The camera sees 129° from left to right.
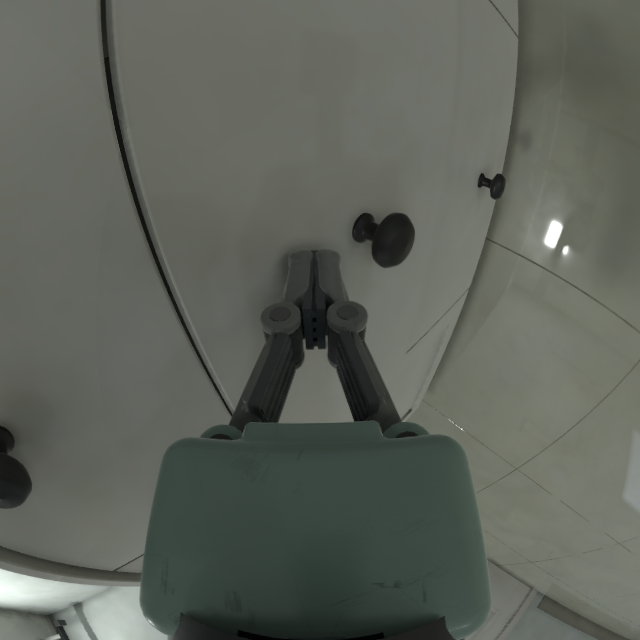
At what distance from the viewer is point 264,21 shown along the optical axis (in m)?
0.063

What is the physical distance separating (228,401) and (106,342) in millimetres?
90

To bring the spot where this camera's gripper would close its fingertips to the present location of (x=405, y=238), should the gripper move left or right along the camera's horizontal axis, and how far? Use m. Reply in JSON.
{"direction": "right", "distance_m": 0.050}

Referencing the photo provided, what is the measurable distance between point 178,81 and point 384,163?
126 millimetres

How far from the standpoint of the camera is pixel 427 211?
0.220 meters

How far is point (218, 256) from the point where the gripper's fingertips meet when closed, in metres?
0.047

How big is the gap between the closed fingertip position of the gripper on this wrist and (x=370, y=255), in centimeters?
7.5

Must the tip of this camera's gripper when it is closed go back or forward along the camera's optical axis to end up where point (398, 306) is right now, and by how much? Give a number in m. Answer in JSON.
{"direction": "forward", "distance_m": 0.139}

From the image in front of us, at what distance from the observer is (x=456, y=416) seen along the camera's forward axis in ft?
2.630

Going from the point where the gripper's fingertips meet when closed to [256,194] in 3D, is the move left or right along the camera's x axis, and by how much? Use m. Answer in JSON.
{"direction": "left", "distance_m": 0.024}

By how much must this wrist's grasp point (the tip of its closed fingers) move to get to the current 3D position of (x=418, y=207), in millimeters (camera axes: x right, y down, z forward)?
(81, -74, 71)

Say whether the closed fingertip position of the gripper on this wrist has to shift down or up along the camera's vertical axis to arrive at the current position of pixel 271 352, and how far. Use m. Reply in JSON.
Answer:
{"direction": "down", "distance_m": 0.027}

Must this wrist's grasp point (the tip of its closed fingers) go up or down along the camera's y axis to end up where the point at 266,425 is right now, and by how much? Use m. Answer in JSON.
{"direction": "down", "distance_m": 0.041}

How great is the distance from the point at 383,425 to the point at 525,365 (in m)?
0.649

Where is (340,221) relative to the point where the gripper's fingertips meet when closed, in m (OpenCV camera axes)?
(0.014, -0.039, 0.019)

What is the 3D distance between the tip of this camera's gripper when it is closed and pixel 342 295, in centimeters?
2.7

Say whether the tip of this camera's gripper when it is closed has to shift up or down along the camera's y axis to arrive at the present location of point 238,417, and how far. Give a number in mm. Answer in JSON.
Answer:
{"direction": "down", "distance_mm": 46}

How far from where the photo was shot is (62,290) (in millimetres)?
72

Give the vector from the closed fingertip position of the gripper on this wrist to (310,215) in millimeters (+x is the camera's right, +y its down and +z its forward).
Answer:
(-2, -36, 1)

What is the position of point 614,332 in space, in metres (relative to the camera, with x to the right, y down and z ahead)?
(0.554, 0.024, 0.329)
